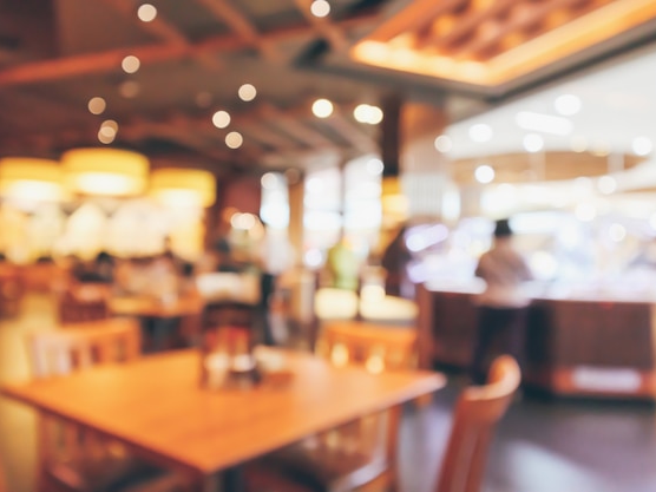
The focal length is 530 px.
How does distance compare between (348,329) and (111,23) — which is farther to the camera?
(111,23)

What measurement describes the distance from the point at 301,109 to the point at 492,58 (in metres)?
2.62

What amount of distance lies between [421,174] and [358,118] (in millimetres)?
2070

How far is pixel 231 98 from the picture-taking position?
7157 millimetres

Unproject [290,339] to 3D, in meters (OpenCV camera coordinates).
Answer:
(-0.56, 1.41, 7.95)

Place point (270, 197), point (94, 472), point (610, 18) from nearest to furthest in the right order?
point (94, 472), point (610, 18), point (270, 197)

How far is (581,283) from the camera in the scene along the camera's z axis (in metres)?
5.86

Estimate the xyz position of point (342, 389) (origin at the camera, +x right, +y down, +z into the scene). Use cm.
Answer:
(6, 55, 202)

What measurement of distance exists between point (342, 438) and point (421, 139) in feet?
14.7

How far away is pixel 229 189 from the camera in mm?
12798

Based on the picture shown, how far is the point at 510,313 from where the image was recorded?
5061mm

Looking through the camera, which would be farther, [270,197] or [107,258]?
[270,197]

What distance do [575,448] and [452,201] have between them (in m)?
3.35

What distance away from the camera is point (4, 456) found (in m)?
3.31

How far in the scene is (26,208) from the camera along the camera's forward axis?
521 inches

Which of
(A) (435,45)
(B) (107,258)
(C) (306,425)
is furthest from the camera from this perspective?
(B) (107,258)

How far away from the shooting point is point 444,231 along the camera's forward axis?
624cm

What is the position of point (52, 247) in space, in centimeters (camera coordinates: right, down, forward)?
(-724, 3, 1365)

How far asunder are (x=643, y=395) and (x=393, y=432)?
3949 mm

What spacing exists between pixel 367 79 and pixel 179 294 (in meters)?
3.11

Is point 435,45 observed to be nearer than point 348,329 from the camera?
No

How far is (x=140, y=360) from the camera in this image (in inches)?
96.6

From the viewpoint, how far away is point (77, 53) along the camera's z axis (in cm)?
536
